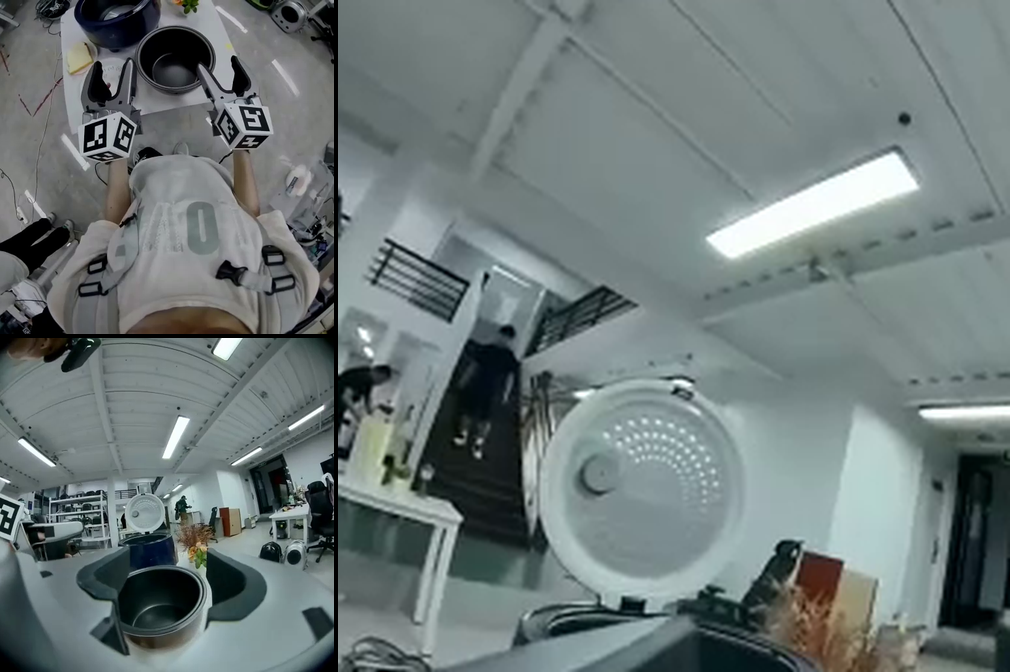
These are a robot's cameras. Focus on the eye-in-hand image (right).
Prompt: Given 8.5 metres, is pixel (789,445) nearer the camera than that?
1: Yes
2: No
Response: 1

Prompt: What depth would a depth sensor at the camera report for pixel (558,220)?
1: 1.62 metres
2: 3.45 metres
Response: 2

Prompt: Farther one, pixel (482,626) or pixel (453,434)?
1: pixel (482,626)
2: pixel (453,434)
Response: 2

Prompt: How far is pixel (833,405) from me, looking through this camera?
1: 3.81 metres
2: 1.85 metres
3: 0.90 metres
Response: 1

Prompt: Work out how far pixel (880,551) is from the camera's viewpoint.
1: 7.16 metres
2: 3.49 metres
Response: 2

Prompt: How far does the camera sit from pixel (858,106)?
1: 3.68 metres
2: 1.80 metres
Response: 2

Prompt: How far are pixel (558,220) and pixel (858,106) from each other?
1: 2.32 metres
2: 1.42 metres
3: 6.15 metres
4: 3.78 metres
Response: 1

